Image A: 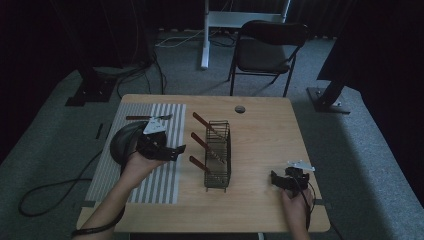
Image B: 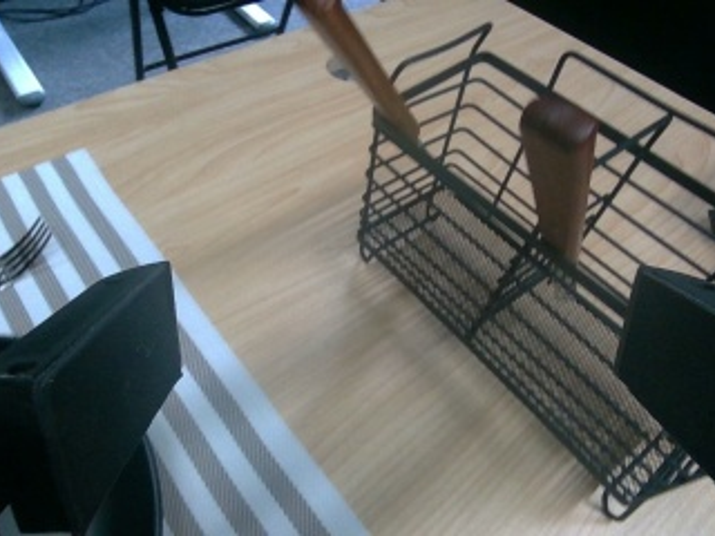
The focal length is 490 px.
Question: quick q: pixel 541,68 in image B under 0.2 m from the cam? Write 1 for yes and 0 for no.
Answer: 0

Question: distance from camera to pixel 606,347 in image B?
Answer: around 0.302 m

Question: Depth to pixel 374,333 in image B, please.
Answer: around 0.297 m

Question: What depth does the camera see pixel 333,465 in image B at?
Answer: around 0.249 m

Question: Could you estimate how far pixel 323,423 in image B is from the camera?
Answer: around 0.261 m

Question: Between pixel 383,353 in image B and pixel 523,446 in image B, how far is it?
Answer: around 0.091 m

